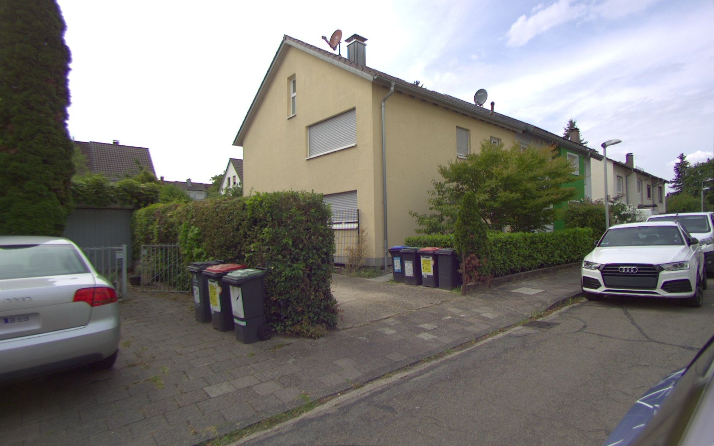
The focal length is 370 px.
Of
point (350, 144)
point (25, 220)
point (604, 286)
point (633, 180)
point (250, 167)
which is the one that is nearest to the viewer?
point (604, 286)

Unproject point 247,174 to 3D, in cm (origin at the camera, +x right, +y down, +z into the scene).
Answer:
(-519, -209, 1830)

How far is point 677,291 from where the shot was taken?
21.0 ft

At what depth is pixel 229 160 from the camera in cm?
4873

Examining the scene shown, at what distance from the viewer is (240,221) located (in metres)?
5.74

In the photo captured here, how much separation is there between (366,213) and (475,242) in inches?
170

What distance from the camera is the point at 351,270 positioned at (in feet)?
37.1

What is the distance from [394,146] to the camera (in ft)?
39.8

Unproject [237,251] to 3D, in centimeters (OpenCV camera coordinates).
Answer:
(-184, 50, 594)

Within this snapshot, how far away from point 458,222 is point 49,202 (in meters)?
10.3

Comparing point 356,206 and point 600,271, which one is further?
point 356,206

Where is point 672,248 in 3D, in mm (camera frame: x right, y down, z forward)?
(5924, 527, 6825)

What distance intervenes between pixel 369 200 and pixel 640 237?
6974 mm

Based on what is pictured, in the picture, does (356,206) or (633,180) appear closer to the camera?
(356,206)

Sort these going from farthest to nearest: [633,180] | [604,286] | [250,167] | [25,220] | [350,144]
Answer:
[633,180]
[250,167]
[350,144]
[25,220]
[604,286]

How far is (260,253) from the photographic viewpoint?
533 centimetres

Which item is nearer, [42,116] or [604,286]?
[604,286]

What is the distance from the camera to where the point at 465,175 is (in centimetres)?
1198

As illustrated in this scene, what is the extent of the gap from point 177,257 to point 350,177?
19.4 ft

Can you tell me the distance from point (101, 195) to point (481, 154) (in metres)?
12.4

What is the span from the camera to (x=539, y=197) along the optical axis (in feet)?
34.2

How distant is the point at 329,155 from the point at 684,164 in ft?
247

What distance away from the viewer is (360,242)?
1148 centimetres
